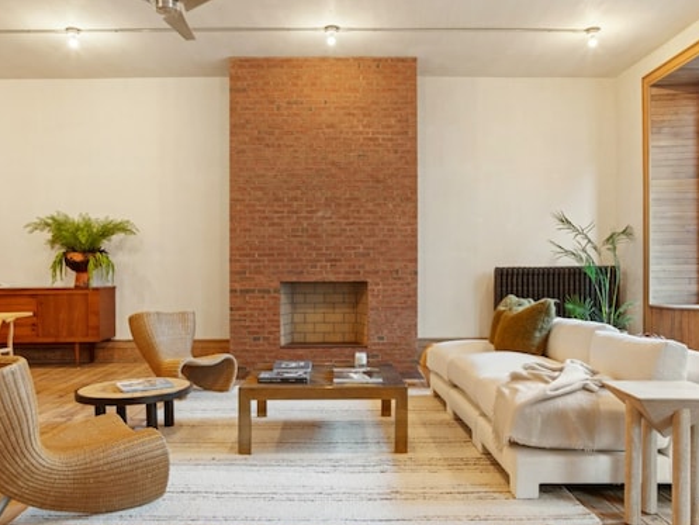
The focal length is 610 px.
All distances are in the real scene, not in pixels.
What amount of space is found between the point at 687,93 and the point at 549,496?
5098 mm

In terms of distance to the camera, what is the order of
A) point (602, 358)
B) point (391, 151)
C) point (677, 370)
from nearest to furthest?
point (677, 370) → point (602, 358) → point (391, 151)

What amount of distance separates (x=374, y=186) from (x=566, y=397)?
397cm

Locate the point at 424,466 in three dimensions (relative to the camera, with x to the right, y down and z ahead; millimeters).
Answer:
(396, 1086, 3274)

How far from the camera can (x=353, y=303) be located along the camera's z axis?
6855 millimetres

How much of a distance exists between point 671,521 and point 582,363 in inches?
42.2

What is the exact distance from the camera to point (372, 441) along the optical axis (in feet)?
12.4

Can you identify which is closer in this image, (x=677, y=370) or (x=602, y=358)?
(x=677, y=370)

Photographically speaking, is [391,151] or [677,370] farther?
[391,151]

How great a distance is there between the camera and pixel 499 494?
2.87 meters

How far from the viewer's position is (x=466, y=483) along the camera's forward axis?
303 centimetres

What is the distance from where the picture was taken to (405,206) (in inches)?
256

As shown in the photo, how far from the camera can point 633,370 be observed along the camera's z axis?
3.11 meters

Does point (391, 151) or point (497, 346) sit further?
point (391, 151)

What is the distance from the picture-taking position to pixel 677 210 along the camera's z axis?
6.35 m

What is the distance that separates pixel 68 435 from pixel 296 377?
129 centimetres

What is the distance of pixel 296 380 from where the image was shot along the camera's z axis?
364 centimetres

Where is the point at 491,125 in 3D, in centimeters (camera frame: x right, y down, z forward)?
(165, -158, 715)

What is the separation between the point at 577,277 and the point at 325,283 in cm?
280

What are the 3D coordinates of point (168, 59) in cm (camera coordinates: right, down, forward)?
(-193, -215, 646)

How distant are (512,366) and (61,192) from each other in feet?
18.3

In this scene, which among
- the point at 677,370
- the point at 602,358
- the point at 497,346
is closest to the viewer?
the point at 677,370

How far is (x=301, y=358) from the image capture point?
6.45 metres
